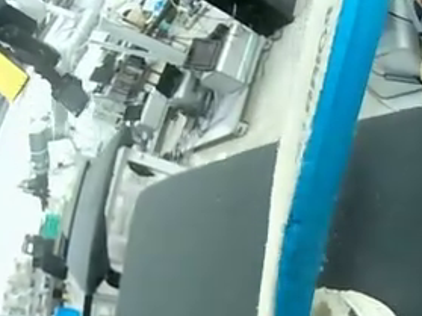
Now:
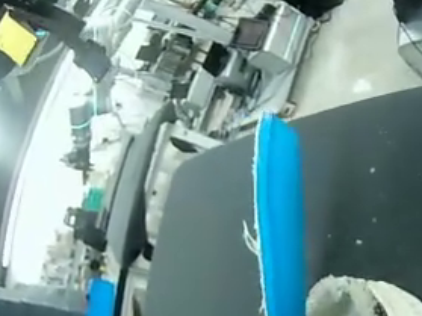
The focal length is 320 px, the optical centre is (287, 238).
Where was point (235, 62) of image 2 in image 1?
[188, 83]
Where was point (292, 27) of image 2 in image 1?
[245, 47]
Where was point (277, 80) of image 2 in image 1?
[230, 100]
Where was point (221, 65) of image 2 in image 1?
[174, 86]
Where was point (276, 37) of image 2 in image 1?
[228, 56]
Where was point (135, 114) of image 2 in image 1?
[89, 137]
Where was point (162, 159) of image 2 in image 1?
[120, 183]
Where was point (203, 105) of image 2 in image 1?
[156, 126]
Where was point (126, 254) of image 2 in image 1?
[90, 281]
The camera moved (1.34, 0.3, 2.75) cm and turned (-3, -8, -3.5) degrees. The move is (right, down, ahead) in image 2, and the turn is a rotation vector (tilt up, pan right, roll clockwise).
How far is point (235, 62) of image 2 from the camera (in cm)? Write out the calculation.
In image 1: (188, 83)
Lens distortion: too large to triangulate
Depth ≈ 200.3 cm
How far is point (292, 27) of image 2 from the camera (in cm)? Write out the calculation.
In image 1: (245, 47)
Lens distortion: too large to triangulate
Depth ≈ 166.1 cm
